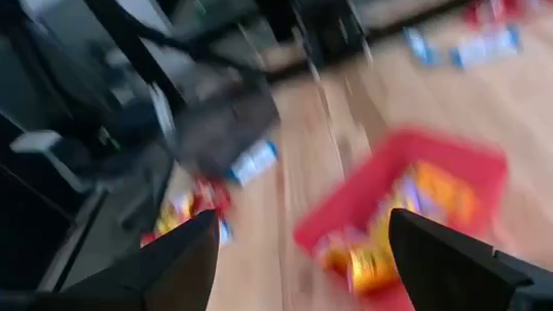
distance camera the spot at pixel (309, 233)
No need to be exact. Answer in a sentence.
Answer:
The spot at pixel (309, 233) sits 35 cm from the camera.
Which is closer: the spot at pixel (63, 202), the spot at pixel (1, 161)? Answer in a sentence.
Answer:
Looking at the spot at pixel (63, 202) and the spot at pixel (1, 161), what sits nearer the lens is the spot at pixel (1, 161).
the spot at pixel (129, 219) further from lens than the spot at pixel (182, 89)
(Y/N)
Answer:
Y.
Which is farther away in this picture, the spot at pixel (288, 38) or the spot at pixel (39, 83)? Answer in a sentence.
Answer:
Of the spot at pixel (288, 38) and the spot at pixel (39, 83), the one sitting further away is the spot at pixel (288, 38).
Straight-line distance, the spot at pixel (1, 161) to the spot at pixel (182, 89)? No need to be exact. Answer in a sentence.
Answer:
The Euclidean distance from the spot at pixel (1, 161) to the spot at pixel (182, 89) measures 184 cm.
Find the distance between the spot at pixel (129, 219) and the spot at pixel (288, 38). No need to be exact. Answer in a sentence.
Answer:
The direct distance between the spot at pixel (129, 219) and the spot at pixel (288, 38) works out to 156 cm.
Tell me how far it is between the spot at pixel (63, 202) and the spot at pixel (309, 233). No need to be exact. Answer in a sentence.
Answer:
The real-world distance between the spot at pixel (63, 202) and the spot at pixel (309, 233) is approximately 242 cm.
